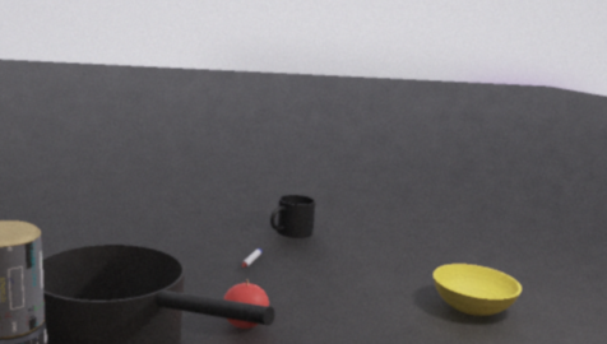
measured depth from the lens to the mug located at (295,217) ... 136.1 centimeters
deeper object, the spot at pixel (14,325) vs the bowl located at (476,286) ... the bowl located at (476,286)
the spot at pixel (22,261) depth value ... 64.6 centimeters
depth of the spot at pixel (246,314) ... 70.7 centimeters
